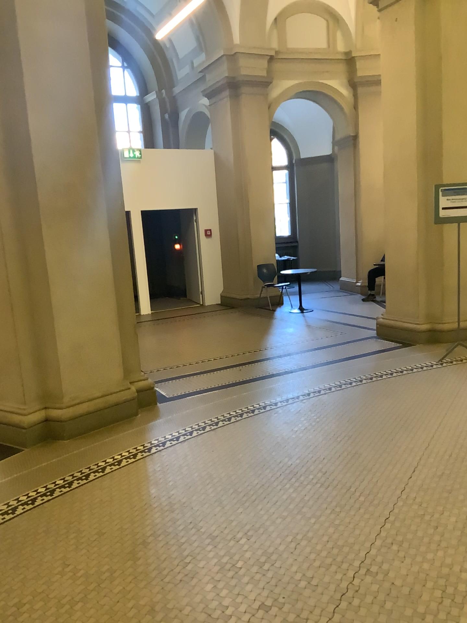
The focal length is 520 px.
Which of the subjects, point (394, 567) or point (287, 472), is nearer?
point (394, 567)

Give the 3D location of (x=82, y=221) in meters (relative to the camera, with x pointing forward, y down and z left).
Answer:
(4.10, -0.66, 1.19)

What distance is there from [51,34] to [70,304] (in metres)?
2.01

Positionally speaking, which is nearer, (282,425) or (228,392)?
(282,425)

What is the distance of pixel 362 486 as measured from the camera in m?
2.97

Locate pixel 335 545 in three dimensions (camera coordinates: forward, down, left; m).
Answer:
(2.46, 1.14, -0.49)

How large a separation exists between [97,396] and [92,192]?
5.47 ft

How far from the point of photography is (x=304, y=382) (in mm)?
4930

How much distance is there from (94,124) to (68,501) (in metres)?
2.80

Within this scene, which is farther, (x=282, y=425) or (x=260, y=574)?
(x=282, y=425)

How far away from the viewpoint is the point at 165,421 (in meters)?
4.21

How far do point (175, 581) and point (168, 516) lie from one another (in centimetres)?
55

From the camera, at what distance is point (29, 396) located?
159 inches

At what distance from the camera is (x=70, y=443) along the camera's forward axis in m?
3.92

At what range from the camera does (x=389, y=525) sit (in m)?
2.58

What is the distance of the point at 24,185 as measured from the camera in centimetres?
393

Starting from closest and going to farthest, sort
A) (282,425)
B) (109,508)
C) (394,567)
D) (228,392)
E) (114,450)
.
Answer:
(394,567) < (109,508) < (114,450) < (282,425) < (228,392)

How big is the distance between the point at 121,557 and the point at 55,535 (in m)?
0.45

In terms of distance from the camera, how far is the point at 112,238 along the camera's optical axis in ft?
14.1

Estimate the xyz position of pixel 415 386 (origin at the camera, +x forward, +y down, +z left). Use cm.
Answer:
(456, 73, -162)

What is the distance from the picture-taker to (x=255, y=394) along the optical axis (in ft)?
15.4

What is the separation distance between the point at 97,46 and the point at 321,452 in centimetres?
350

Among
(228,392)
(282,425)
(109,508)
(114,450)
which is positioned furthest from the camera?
(228,392)
